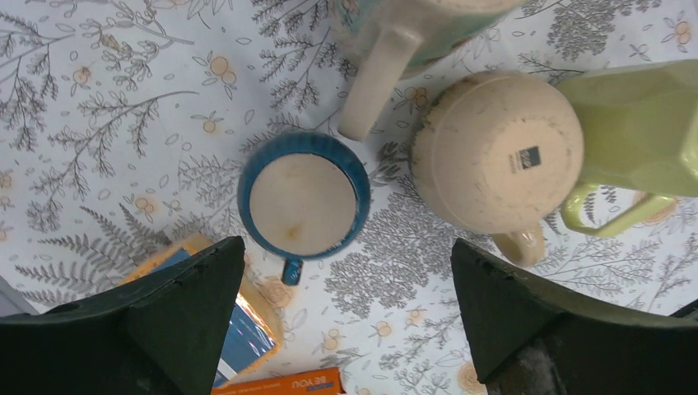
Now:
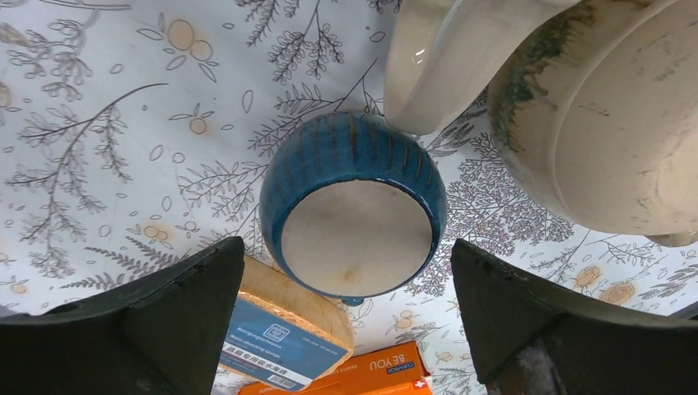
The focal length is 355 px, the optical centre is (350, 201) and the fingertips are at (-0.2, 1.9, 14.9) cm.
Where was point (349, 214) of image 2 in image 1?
[302, 179]
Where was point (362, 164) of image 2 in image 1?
[316, 147]
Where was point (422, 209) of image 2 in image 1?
[350, 186]
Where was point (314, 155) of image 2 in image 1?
[287, 141]
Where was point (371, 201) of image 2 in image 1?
[318, 171]
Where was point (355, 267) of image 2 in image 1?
[299, 227]
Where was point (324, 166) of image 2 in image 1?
[292, 145]
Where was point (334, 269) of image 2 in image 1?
[283, 225]
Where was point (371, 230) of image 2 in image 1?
[314, 195]
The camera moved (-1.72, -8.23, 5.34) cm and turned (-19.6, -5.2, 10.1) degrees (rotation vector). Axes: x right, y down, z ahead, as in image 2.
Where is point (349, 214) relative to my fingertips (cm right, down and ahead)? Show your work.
In image 1: (302, 179)
Lens distortion: small
Corrected for the turn = (302, 179) rotated by (19.6, 5.2, -10.1) degrees = (317, 58)
Parallax in y = 58 − 214 = -156 px
Pixels from centre = 58 − 201 = -143 px
Depth = (focal length × move down − pixels from centre × move ahead) ÷ parallax = (355 × (-8.23) − (-143) × 5.34) ÷ (-156) = (-2921.65 − (-763.62)) ÷ (-156) = -2158.03 ÷ (-156) = 13.8 cm
Right of the camera = (x − centre x) × depth ÷ focal length = (349 − 350) × 13.8 ÷ 355 = 0.0 cm
Down from the camera = (y − centre y) × depth ÷ focal length = (214 − 201) × 13.8 ÷ 355 = 0.5 cm
Offset = (right, down, depth) − fingertips = (0.0, 0.5, 13.8) − (-0.2, 1.9, 14.9) = (0.2, -1.4, -1.1) cm
Between the fingers? maybe
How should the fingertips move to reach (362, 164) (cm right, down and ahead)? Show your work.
In image 1: (316, 147)
Lens distortion: small
Corrected for the turn = (316, 147) rotated by (19.6, 5.2, -10.1) degrees = (325, 17)
Parallax in y = 17 − 164 = -147 px
Pixels from centre = 17 − 201 = -184 px
Depth = (focal length × move down − pixels from centre × move ahead) ÷ parallax = (355 × (-8.23) − (-184) × 5.34) ÷ (-147) = (-2921.65 − (-982.56)) ÷ (-147) = -1939.09 ÷ (-147) = 13.2 cm
Right of the camera = (x − centre x) × depth ÷ focal length = (362 − 350) × 13.2 ÷ 355 = 0.4 cm
Down from the camera = (y − centre y) × depth ÷ focal length = (164 − 201) × 13.2 ÷ 355 = -1.4 cm
Offset = (right, down, depth) − fingertips = (0.4, -1.4, 13.2) − (-0.2, 1.9, 14.9) = (0.6, -3.3, -1.7) cm
Between the fingers? no
